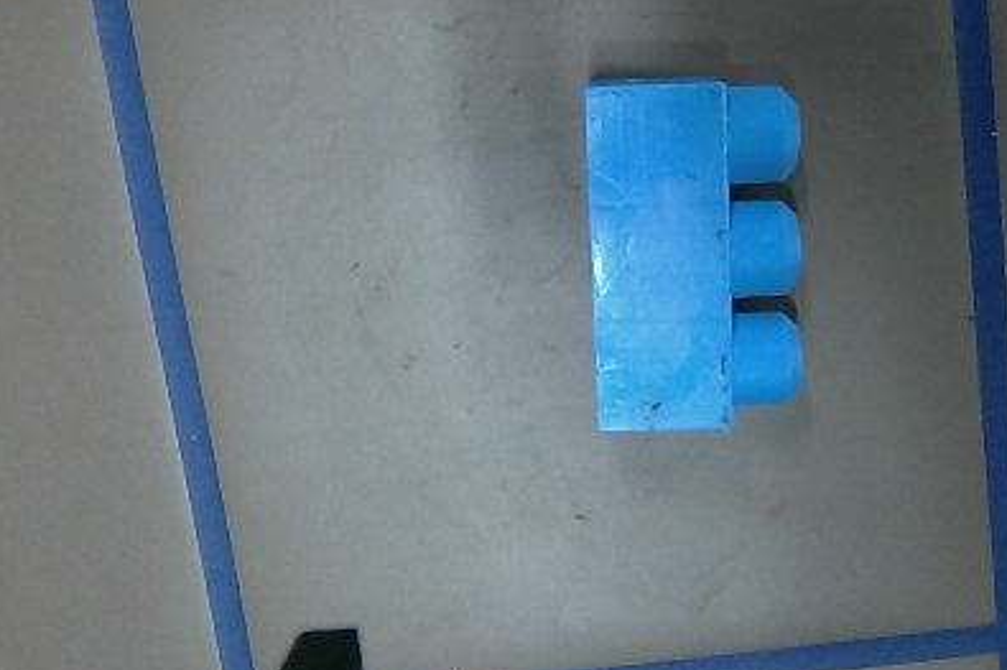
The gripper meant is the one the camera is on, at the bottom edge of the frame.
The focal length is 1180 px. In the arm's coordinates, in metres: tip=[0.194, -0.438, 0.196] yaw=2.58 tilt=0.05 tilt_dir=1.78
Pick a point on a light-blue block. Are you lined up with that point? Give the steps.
Light-blue block: pixel (679, 250)
Spot straight below the gripper: (669, 349)
Offset right in the image ≈ 0.003 m
Offset up in the image ≈ 0.027 m
Image right, in the arm's axes = (cos(yaw), sin(yaw)) = (cos(2.58), sin(2.58)) = (-0.846, 0.533)
Image up, in the arm's axes = (-sin(yaw), cos(yaw)) = (-0.533, -0.846)
Move = offset right * image right + offset up * image up = 0.003 * (-0.846, 0.533) + 0.027 * (-0.533, -0.846) = (-0.017, -0.021) m
Goal = tip + move = (0.194, -0.438) + (-0.017, -0.021) = (0.177, -0.459) m
Distance to move = sqrt((-0.017)^2 + (-0.021)^2) = 0.027 m
Lined up (within 0.02 m)? 0.027 >= 0.02, so no
